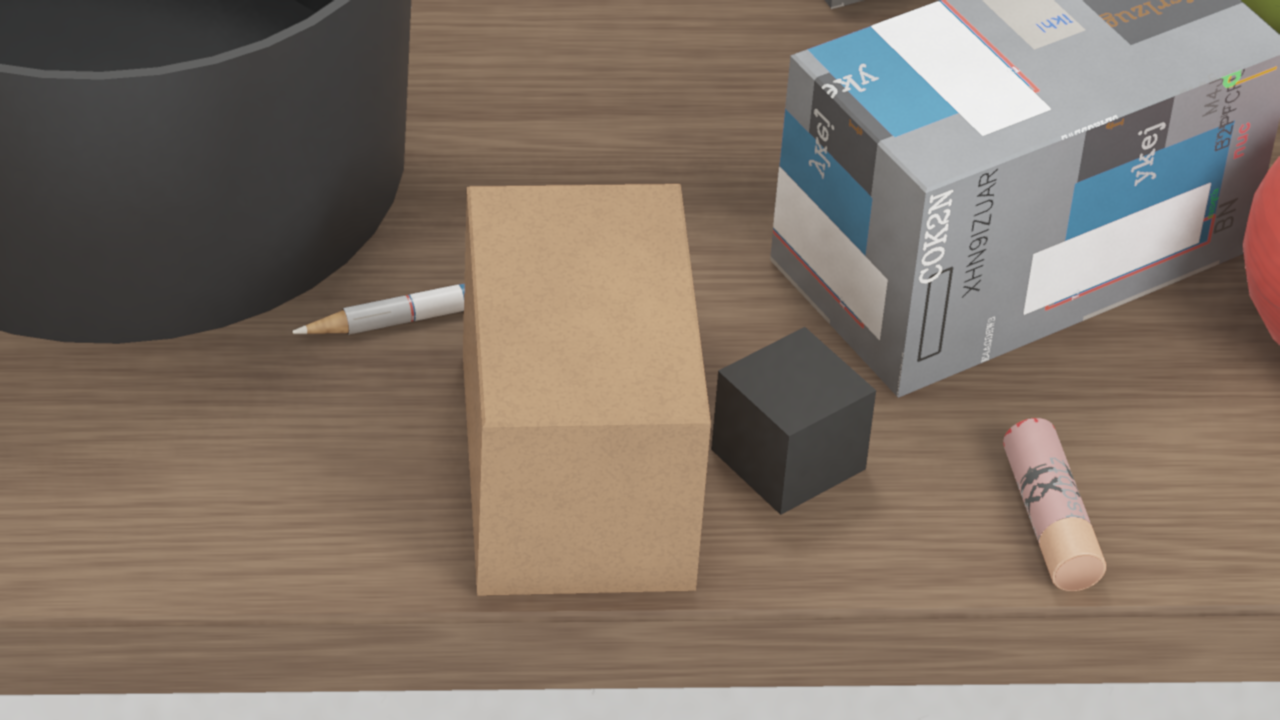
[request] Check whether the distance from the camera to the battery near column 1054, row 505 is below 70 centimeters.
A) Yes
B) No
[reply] B) No
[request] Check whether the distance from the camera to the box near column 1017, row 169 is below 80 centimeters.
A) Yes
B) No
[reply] B) No
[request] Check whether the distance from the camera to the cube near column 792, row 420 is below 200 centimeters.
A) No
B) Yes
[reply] B) Yes
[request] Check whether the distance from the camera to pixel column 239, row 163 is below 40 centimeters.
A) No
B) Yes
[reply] A) No
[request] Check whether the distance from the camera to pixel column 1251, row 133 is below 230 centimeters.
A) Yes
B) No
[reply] A) Yes
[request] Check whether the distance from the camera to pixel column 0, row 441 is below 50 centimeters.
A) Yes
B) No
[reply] B) No
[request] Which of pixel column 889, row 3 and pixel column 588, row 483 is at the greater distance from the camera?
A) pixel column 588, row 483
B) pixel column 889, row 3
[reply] B) pixel column 889, row 3
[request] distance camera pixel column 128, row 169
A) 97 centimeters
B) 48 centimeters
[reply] A) 97 centimeters
